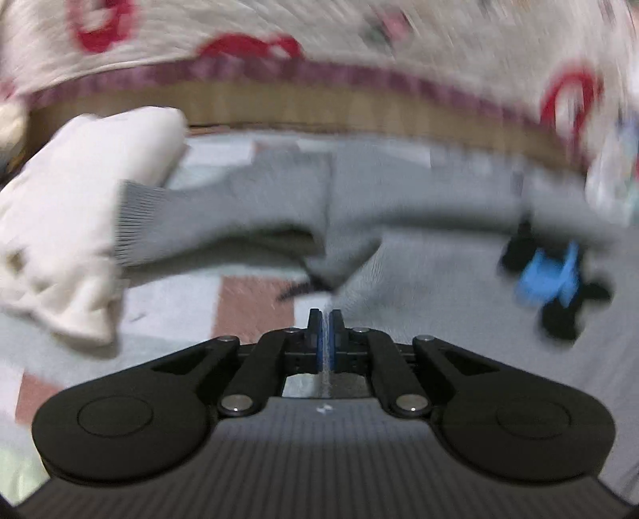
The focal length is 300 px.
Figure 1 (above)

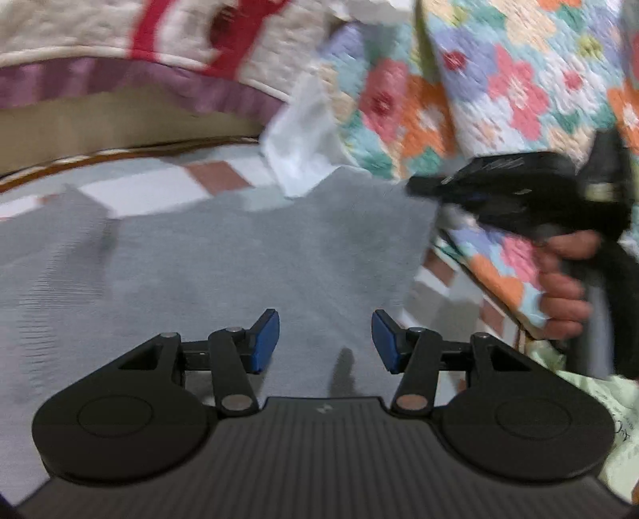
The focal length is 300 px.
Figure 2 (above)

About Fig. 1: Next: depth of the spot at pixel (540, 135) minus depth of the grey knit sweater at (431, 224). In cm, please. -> about 16.1cm
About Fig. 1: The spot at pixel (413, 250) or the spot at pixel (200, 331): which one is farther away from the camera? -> the spot at pixel (413, 250)
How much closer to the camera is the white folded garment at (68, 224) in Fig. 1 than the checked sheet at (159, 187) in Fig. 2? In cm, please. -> 8.0cm
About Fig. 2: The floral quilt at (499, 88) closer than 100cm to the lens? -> yep
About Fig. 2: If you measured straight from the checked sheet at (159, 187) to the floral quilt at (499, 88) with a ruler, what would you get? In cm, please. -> about 54.4cm
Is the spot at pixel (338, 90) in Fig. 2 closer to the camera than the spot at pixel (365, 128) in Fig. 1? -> yep
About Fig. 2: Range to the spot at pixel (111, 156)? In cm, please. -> about 28.6cm
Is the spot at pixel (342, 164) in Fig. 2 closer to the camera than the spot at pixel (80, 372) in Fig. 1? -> nope
